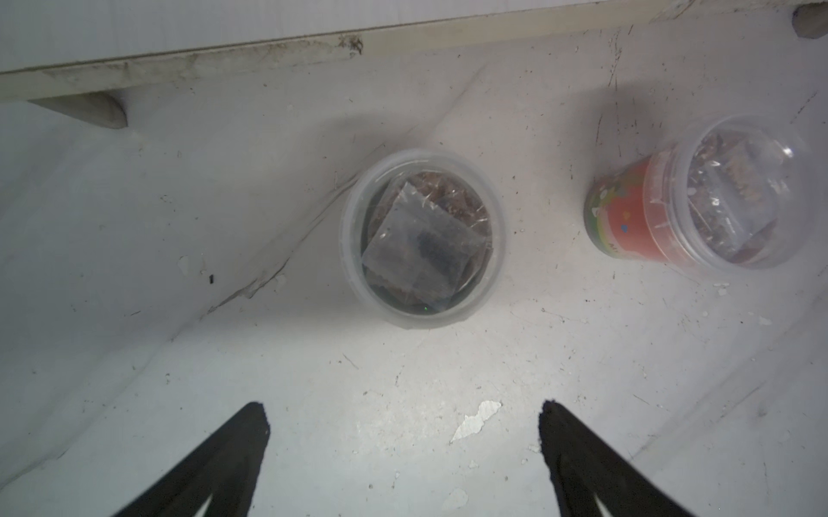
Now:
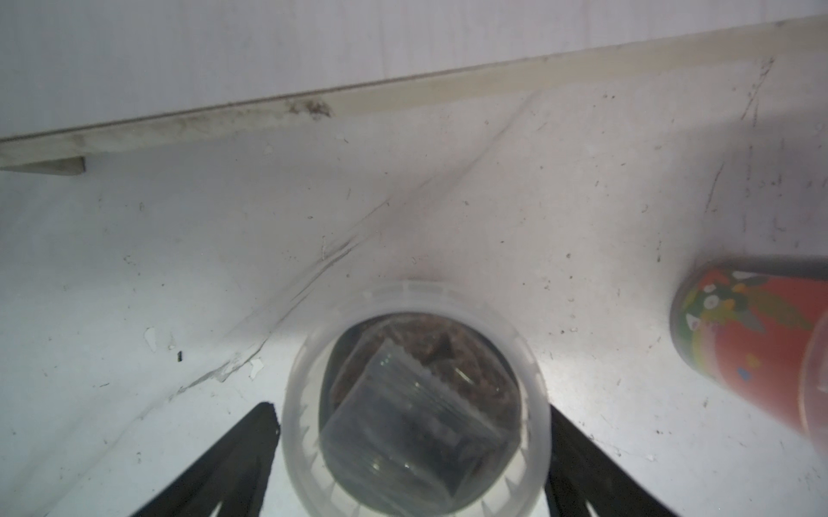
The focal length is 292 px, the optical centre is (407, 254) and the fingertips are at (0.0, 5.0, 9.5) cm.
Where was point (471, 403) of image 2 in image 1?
[462, 222]
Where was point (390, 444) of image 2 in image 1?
[411, 256]
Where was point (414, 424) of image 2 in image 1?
[426, 240]
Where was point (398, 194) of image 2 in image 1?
[391, 138]
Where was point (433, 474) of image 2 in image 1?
[439, 273]
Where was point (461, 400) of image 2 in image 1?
[456, 220]
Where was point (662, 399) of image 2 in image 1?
[586, 276]
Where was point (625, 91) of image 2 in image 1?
[538, 68]
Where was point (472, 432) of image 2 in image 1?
[463, 241]
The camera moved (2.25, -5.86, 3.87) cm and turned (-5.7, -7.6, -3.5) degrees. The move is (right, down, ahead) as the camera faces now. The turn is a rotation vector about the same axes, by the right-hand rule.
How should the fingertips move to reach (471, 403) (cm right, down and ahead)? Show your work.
Same point in image 1: (462, 222)
Lens distortion: small
With the camera's turn undone = (462, 222) rotated by (5.7, 7.6, 3.5) degrees = (508, 195)
Shift in y = 195 − 403 = -208 px
Pixels from centre = 195 − 254 = -59 px
Depth = (focal length × move down − pixels from centre × move ahead) ÷ shift = (292 × (-5.86) − (-59) × 3.87) ÷ (-208) = (-1711.12 − (-228.33)) ÷ (-208) = -1482.79 ÷ (-208) = 7.1 cm
Right of the camera ≈ 1.6 cm
Down from the camera ≈ 3.4 cm
From the fingertips = (right, down, depth) − fingertips = (1.6, 3.4, 7.1) − (0.0, 5.0, 9.5) = (1.6, -1.6, -2.4) cm
If I closed now, would that point be between the fingertips? no
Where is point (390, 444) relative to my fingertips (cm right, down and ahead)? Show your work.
Same point in image 1: (411, 256)
Lens distortion: small
With the camera's turn undone = (411, 256) rotated by (5.7, 7.6, 3.5) degrees = (451, 228)
Shift in y = 228 − 444 = -216 px
Pixels from centre = 228 − 254 = -26 px
Depth = (focal length × move down − pixels from centre × move ahead) ÷ shift = (292 × (-5.86) − (-26) × 3.87) ÷ (-216) = (-1711.12 − (-100.62)) ÷ (-216) = -1610.5 ÷ (-216) = 7.5 cm
Right of the camera ≈ -0.4 cm
Down from the camera ≈ 4.6 cm
From the fingertips = (right, down, depth) − fingertips = (-0.4, 4.6, 7.5) − (0.0, 5.0, 9.5) = (-0.4, -0.4, -2.0) cm
If I closed now, would that point be between the fingertips? maybe
